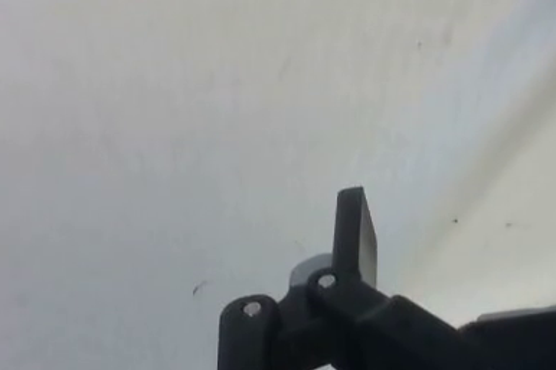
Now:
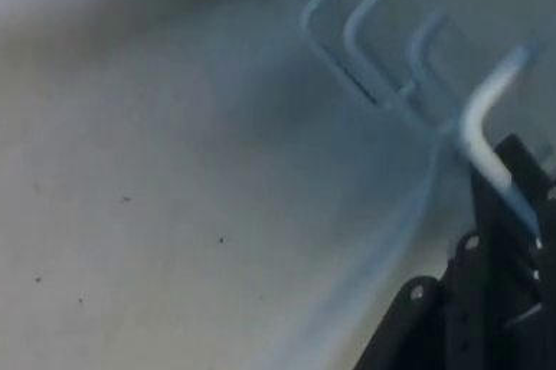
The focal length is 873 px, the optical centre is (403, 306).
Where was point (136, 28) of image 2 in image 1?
out of view
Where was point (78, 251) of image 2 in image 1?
out of view
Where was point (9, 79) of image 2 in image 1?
out of view
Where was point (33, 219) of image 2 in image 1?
out of view
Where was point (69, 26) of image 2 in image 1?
out of view
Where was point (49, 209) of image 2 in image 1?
out of view
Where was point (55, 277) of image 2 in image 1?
out of view
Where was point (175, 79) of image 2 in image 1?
out of view
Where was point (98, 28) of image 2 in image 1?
out of view
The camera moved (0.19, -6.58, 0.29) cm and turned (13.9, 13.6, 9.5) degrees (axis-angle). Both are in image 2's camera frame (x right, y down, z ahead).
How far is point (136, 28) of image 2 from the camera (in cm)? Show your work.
Match in image 1: out of view, so can't triangulate
Depth ≈ 45.5 cm
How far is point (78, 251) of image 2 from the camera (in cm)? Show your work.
Match in image 1: out of view, so can't triangulate
Depth ≈ 48.6 cm
